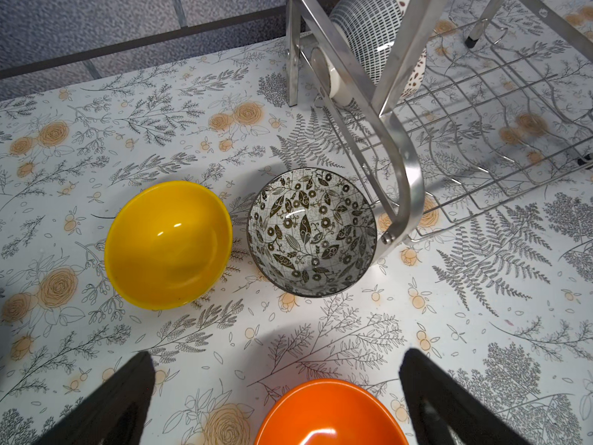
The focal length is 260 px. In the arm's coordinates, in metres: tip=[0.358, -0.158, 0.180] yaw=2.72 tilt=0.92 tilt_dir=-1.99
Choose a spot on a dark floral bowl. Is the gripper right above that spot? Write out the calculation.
Dark floral bowl: at (311, 232)
Spot straight below the gripper: (275, 354)
Offset right in the picture ≈ 0.040 m
Offset up in the picture ≈ 0.112 m
Picture right, in the arm's axes = (cos(yaw), sin(yaw)) = (cos(2.72), sin(2.72)) = (-0.912, 0.409)
Picture up, in the arm's axes = (-sin(yaw), cos(yaw)) = (-0.409, -0.912)
Move = offset right · picture right + offset up · picture up = 0.040 · (-0.912, 0.409) + 0.112 · (-0.409, -0.912) = (-0.082, -0.086) m
Target = tip + move = (0.358, -0.158) + (-0.082, -0.086) = (0.276, -0.244) m
Length of the move = √((-0.082)² + (-0.086)²) = 0.119 m
Lined up (within 0.02 m)? 0.119 ≥ 0.02, so no
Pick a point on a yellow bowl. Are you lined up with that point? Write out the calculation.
Yellow bowl: at (167, 244)
Spot straight below the gripper: (275, 354)
Offset right in the picture ≈ -0.114 m
Offset up in the picture ≈ 0.096 m
Picture right, in the arm's axes = (cos(yaw), sin(yaw)) = (cos(2.72), sin(2.72)) = (-0.912, 0.409)
Picture up, in the arm's axes = (-sin(yaw), cos(yaw)) = (-0.409, -0.912)
Move = offset right · picture right + offset up · picture up = -0.114 · (-0.912, 0.409) + 0.096 · (-0.409, -0.912) = (0.065, -0.134) m
Target = tip + move = (0.358, -0.158) + (0.065, -0.134) = (0.423, -0.292) m
Length of the move = √(0.065² + (-0.134)²) = 0.149 m
Lined up (within 0.02 m)? 0.149 ≥ 0.02, so no
